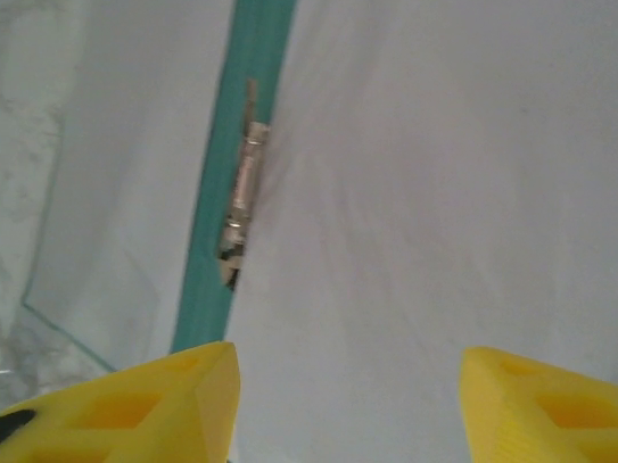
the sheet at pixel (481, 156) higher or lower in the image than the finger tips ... higher
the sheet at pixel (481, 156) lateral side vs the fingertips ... right
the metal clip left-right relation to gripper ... left
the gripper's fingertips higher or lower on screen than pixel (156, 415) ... higher
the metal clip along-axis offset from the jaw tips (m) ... 0.17
